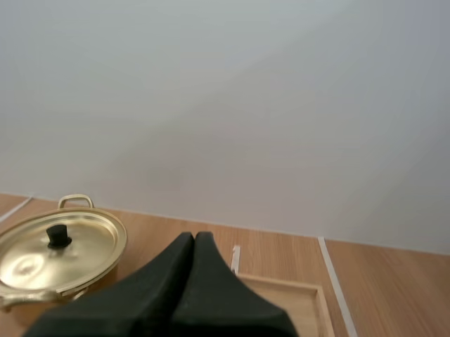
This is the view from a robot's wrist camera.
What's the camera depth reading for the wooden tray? around 386 millimetres
